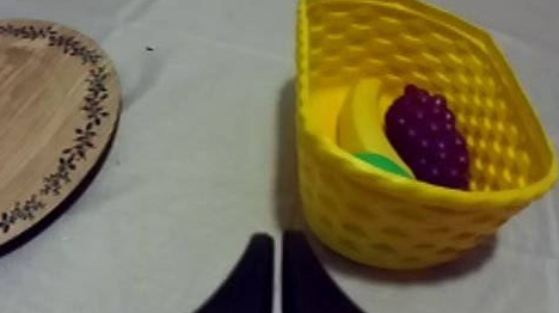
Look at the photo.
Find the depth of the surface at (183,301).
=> ~27.7 centimetres
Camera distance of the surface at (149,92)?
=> ~40.1 centimetres
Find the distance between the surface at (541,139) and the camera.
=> ~28.4 centimetres
